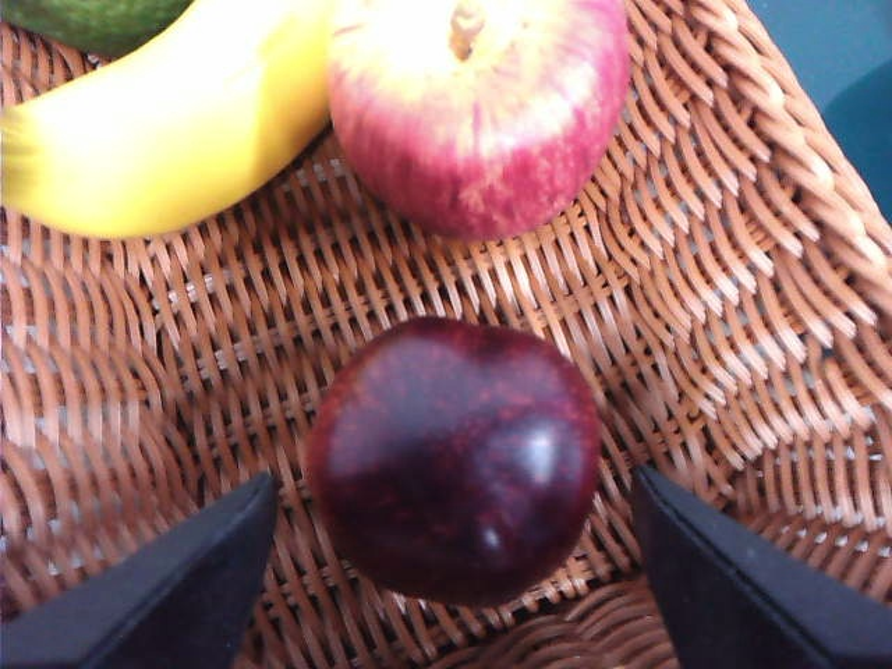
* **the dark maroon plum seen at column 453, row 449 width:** 5 cm.
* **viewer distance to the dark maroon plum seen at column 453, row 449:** 11 cm.
